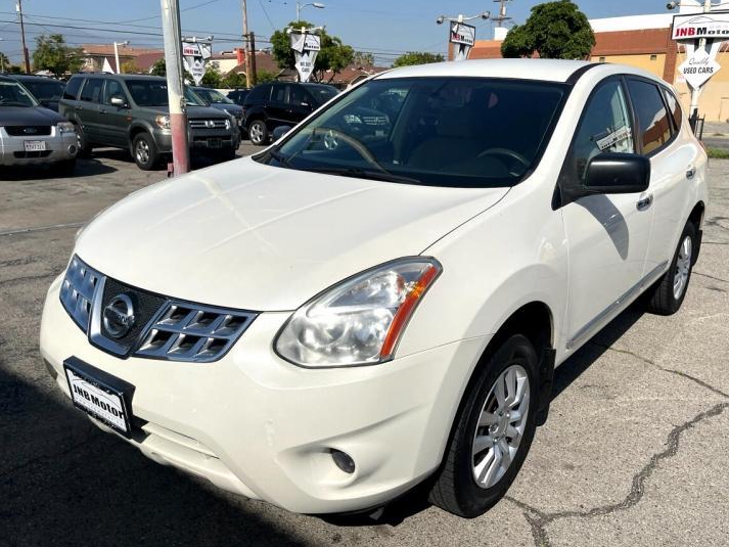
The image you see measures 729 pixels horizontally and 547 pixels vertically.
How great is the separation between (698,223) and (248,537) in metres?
4.28

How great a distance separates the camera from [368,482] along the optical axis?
2096 mm

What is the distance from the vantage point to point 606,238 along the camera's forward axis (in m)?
3.21

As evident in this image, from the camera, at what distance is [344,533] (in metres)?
2.57

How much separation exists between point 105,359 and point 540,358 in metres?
1.72

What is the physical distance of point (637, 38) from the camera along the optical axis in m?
47.0

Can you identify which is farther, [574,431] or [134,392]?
[574,431]

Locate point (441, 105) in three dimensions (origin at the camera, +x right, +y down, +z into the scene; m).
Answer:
(0.41, -0.89, 3.53)

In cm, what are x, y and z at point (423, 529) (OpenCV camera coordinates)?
(23, 99, 260)

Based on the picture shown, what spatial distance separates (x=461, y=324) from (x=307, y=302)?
514mm

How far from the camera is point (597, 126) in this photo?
11.0 ft

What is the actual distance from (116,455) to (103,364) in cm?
95

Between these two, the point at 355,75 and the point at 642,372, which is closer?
the point at 642,372

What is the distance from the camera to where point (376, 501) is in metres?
2.12

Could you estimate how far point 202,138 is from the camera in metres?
12.7

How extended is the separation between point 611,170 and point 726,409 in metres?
1.66

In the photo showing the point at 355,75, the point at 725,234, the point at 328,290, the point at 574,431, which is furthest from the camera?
the point at 355,75

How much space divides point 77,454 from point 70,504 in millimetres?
373

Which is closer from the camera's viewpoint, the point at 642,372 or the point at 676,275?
the point at 642,372

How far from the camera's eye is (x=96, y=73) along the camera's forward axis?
14084 mm

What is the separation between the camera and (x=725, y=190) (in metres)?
11.6

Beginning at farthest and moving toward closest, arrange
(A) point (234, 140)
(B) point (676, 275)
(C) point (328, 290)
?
(A) point (234, 140)
(B) point (676, 275)
(C) point (328, 290)

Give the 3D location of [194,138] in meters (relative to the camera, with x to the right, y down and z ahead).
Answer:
(-3.18, -2.53, 12.58)
